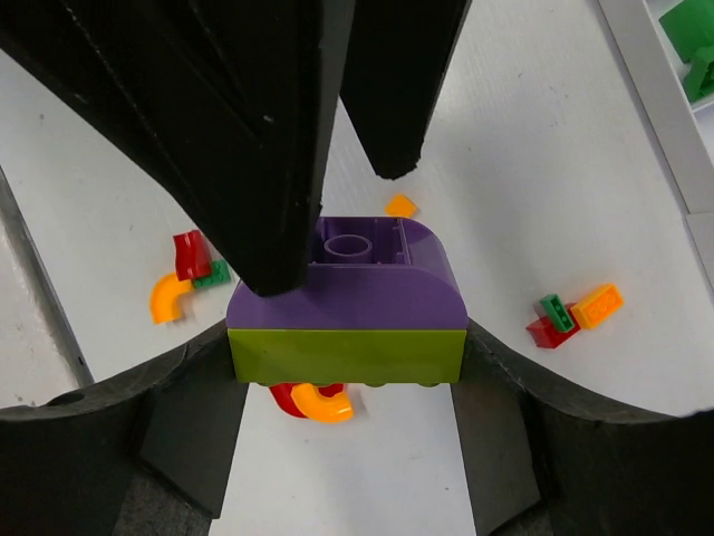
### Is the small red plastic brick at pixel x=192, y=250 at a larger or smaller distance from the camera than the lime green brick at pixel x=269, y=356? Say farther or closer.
farther

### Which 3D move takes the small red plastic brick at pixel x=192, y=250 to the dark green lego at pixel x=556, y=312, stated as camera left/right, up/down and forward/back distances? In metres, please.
right 0.236, down 0.039, back 0.022

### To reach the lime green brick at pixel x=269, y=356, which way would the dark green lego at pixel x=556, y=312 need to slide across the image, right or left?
left

